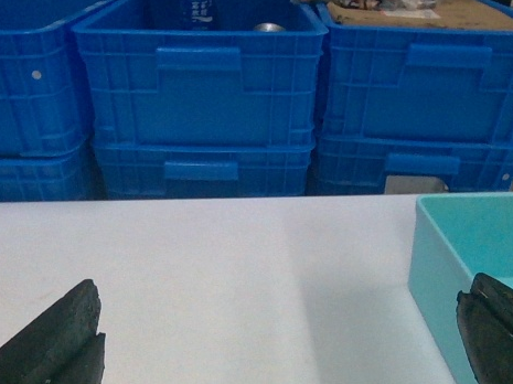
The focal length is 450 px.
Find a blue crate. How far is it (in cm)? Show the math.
Position in the image: (234, 85)
Endpoints: (86, 64), (316, 67)
Apparent size = sqrt((316 - 86)^2 + (67 - 64)^2) = 230 px
Physical size ≈ 29.1 cm
Distance from the camera = focal length * physical size / apparent size = 450 * 29.1 / 230 = 56.9 cm
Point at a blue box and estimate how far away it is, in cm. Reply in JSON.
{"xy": [398, 83], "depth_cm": 60.7}
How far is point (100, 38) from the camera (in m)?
0.54
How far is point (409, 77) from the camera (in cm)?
60.3
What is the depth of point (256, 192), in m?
0.66
